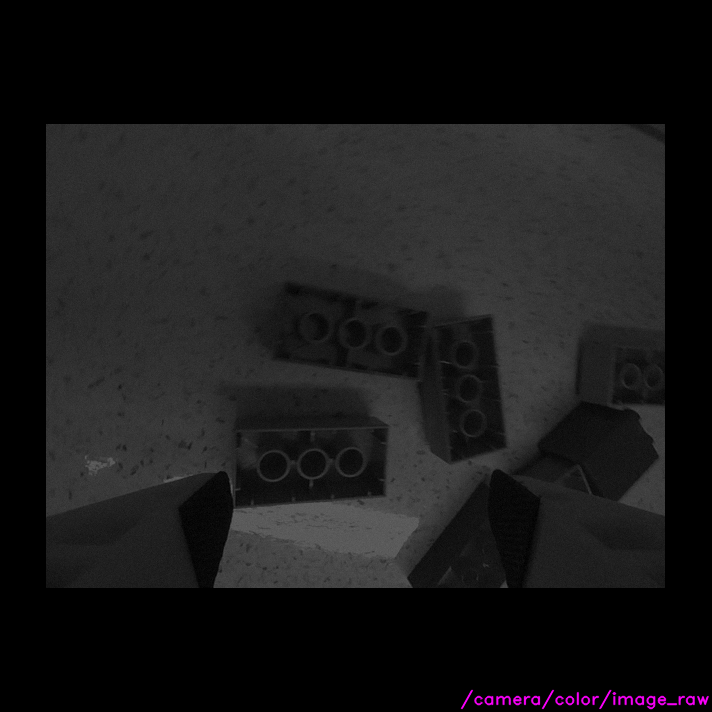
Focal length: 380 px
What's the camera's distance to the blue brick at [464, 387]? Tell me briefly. Approximately 17.6cm.
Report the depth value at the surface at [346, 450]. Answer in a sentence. The camera is 15.8cm from the surface at [346, 450].
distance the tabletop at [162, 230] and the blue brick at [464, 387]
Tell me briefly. Just about 14.8cm.
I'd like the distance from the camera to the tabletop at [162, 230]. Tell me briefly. About 15.3cm from the camera.
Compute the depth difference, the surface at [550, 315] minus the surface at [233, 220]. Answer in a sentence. It's 4.5cm farther away.
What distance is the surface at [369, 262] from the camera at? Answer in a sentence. The surface at [369, 262] sits about 17.7cm away.
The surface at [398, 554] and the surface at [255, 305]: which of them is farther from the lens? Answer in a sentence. The surface at [398, 554] is the more distant one.
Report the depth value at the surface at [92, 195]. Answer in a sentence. The depth is 14.6cm.
